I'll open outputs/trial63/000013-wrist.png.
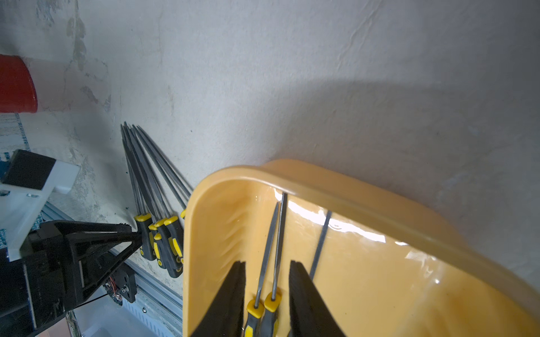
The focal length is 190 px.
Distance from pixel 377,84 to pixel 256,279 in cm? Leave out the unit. 18.5
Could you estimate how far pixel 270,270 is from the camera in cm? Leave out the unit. 17.8
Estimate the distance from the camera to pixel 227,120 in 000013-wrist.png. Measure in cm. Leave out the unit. 16.5
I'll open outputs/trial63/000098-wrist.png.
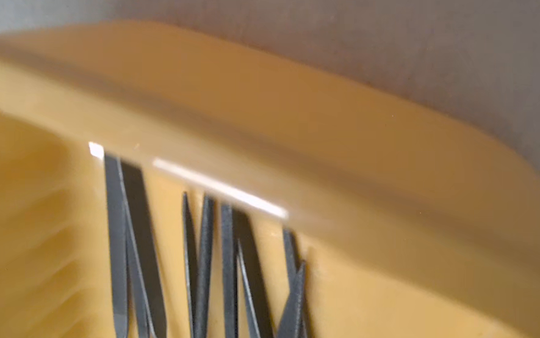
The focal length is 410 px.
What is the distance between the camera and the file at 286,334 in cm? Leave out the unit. 12.8
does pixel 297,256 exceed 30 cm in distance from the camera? no
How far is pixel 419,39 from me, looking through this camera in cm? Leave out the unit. 8.9
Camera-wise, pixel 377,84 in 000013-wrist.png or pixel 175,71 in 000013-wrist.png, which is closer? pixel 377,84 in 000013-wrist.png
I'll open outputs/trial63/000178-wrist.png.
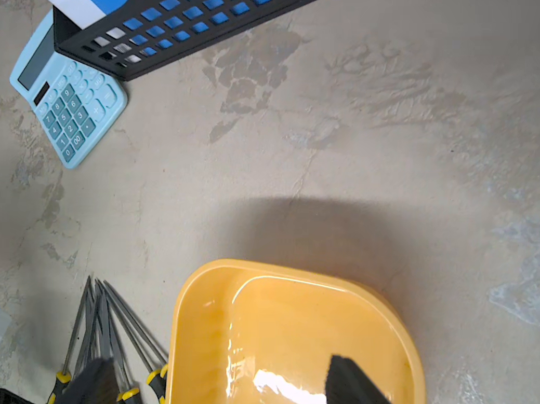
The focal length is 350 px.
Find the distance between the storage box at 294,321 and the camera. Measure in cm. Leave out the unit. 29.3
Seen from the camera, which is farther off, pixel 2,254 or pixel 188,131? pixel 2,254
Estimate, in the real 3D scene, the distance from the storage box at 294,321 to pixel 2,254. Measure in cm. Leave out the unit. 44.2
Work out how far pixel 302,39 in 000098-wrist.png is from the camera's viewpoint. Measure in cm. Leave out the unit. 9.9
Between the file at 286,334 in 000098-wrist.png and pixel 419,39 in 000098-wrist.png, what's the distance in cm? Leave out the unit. 8.9
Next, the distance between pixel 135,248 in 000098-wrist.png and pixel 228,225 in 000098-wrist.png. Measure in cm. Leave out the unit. 4.2
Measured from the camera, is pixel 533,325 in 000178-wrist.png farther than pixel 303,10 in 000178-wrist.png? no
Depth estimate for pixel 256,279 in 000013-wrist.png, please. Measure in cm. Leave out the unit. 19.0
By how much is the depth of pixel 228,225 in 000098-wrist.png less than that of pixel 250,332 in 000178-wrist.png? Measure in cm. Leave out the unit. 18.4
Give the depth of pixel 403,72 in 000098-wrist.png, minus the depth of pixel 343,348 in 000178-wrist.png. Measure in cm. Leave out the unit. -18.5
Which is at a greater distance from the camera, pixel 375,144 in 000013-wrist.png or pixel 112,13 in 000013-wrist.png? pixel 112,13 in 000013-wrist.png
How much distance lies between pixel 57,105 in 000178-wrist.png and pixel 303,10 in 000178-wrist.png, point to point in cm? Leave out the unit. 30.5
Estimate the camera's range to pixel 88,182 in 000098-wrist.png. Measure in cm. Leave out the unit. 14.2
